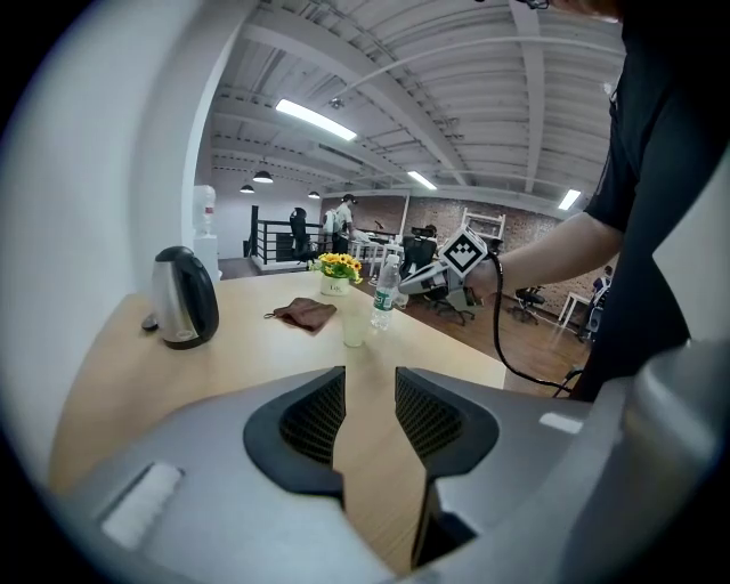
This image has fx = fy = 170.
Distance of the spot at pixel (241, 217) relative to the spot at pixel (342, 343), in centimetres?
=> 604.3 centimetres.
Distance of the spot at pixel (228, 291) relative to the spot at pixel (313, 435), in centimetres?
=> 73.2 centimetres.
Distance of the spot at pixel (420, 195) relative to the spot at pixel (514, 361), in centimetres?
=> 485.6 centimetres.
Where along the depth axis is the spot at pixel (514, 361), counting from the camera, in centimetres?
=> 157.9 centimetres.
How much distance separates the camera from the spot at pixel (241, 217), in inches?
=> 174.9 inches.
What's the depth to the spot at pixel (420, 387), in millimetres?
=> 75 millimetres.
